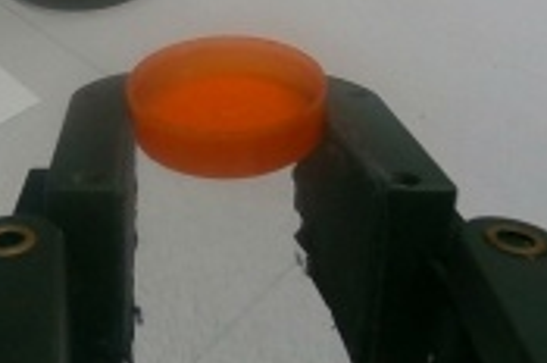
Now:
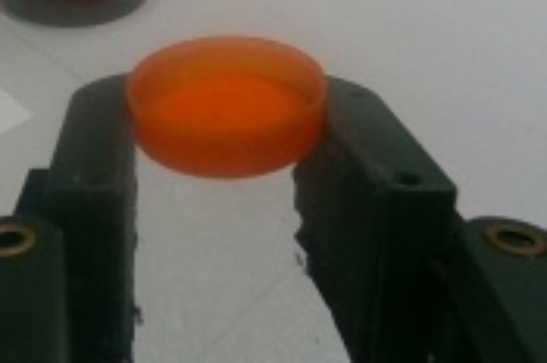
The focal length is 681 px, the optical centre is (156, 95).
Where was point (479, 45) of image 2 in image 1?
[498, 25]
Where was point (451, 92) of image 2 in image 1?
[469, 73]
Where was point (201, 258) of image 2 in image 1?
[212, 244]
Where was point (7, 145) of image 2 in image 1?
[15, 130]
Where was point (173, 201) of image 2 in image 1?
[183, 187]
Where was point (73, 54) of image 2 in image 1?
[80, 38]
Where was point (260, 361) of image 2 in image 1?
[274, 350]
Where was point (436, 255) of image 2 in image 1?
on the gripper
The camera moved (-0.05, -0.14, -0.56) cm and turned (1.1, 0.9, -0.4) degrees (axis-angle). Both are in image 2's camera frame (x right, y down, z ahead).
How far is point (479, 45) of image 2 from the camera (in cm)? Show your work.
In image 1: (498, 25)
Lens distortion: small
With the camera's turn undone = (498, 25) rotated by (-1.1, -0.9, 0.4) degrees = (485, 41)
Shift in x = 485 - 479 = 6 px, too small to triangulate
Depth by eye: about 27.4 cm
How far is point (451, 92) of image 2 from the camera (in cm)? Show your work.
In image 1: (469, 73)
Lens distortion: small
With the camera's turn undone = (469, 73) rotated by (-1.1, -0.9, 0.4) degrees = (456, 88)
Shift in x = 456 - 451 = 5 px, too small to triangulate
Depth by eye: about 25.1 cm
